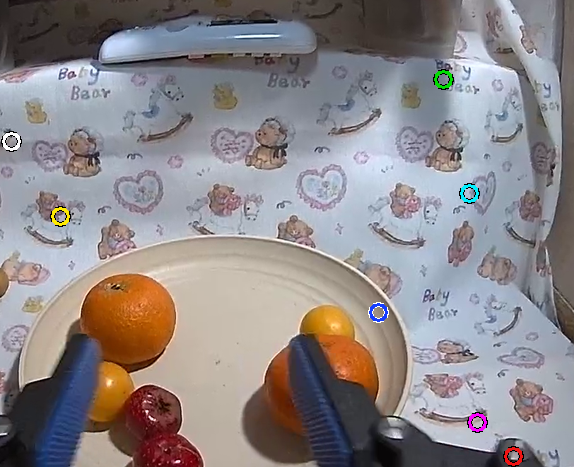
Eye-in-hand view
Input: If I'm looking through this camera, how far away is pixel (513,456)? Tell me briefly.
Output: The depth is 70 mm.
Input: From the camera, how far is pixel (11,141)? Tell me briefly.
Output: The camera is 260 mm from pixel (11,141).
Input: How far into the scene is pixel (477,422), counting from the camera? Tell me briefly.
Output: About 204 mm from the camera.
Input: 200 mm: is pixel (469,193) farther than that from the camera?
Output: yes
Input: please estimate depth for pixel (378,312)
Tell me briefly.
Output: About 237 mm from the camera.
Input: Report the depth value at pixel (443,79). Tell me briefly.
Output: 287 mm.
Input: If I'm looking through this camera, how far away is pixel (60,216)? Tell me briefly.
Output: The depth is 294 mm.
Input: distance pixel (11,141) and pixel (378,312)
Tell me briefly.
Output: About 271 mm, straight-line.
